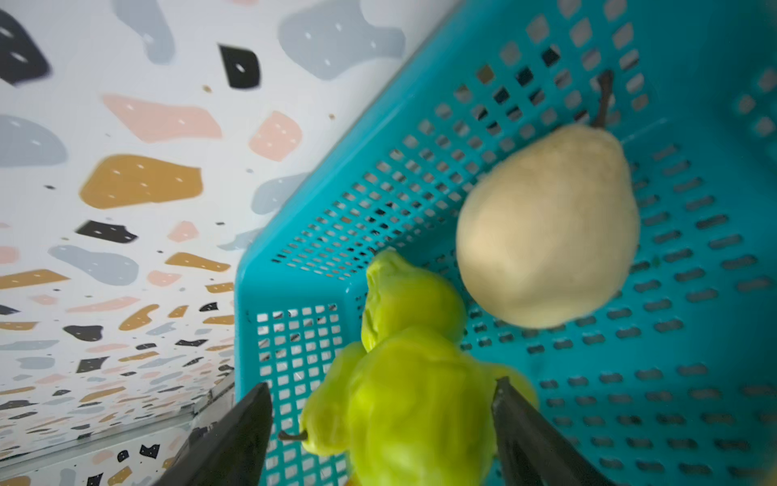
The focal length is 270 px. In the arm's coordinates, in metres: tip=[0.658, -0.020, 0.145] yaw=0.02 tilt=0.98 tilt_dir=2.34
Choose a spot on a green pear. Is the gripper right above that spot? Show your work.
Green pear: at (412, 403)
Spot straight below the gripper: (451, 373)
Offset right in the image ≈ -0.012 m
Offset up in the image ≈ -0.012 m
Image right, in the arm's axes = (cos(yaw), sin(yaw)) = (cos(0.02), sin(0.02)) = (1.000, 0.020)
Image up, in the arm's axes = (-sin(yaw), cos(yaw)) = (-0.020, 1.000)
Move = offset right · image right + offset up · image up = -0.012 · (1.000, 0.020) + (-0.012) · (-0.020, 1.000) = (-0.012, -0.012) m
Target = tip + move = (0.658, -0.020) + (-0.012, -0.012) = (0.646, -0.032) m
Distance to move = √((-0.012)² + (-0.012)²) = 0.017 m
Lined up (within 0.02 m)? 0.017 < 0.02, so yes
